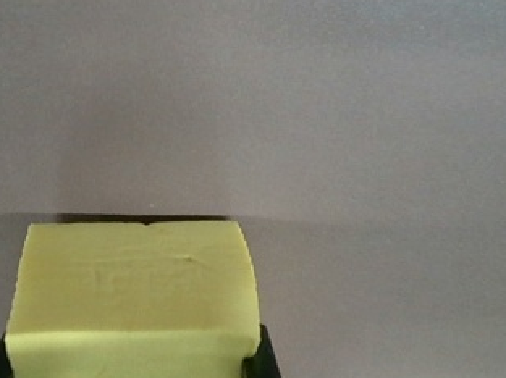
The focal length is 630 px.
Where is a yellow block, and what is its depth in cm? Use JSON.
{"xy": [134, 319], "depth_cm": 13.4}
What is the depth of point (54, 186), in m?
0.19
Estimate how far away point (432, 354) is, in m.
0.21
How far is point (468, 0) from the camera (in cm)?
17.7
